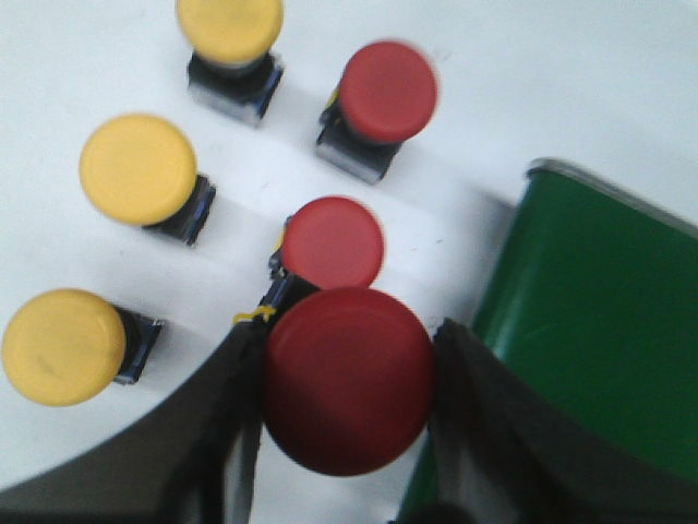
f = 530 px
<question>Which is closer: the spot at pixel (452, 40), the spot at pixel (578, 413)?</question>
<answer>Closer: the spot at pixel (578, 413)</answer>
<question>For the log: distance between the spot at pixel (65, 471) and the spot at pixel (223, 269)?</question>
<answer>My estimate is 0.196 metres.</answer>
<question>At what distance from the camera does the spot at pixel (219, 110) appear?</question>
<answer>The depth is 0.263 metres.</answer>
